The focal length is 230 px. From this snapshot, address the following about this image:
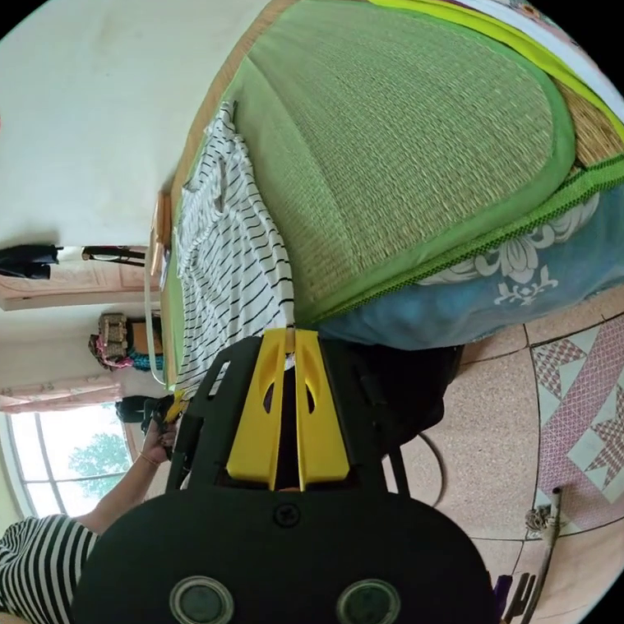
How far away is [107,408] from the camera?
256.6 cm

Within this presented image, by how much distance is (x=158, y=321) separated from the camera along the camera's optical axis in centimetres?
276.8

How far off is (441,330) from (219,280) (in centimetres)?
41.2

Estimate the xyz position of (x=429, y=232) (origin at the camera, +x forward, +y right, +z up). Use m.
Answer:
(0.154, 0.086, 0.059)

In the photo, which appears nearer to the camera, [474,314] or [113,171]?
[474,314]

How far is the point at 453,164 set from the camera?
5.26 inches

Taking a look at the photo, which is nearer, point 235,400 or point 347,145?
point 235,400

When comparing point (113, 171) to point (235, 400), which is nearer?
point (235, 400)

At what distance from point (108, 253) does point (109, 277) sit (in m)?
0.740

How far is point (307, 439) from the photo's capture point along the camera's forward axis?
0.212 feet

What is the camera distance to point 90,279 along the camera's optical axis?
1.709m

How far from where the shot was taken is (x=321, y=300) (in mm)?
234

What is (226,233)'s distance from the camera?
0.436 m

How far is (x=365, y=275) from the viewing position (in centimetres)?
19.5

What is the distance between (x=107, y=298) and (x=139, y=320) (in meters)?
0.717

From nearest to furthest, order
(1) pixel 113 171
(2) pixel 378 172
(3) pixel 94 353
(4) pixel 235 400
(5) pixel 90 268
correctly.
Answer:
(4) pixel 235 400 < (2) pixel 378 172 < (1) pixel 113 171 < (5) pixel 90 268 < (3) pixel 94 353

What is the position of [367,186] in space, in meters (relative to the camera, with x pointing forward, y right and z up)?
(0.192, 0.052, 0.115)

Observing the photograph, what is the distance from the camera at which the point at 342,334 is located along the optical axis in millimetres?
258

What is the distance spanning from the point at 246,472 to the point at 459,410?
0.818 metres

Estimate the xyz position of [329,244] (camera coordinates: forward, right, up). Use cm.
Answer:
(22.9, 1.8, 6.8)

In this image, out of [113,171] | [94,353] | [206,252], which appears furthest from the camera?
[94,353]

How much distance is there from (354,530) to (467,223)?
17.4cm

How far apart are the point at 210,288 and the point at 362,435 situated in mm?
529
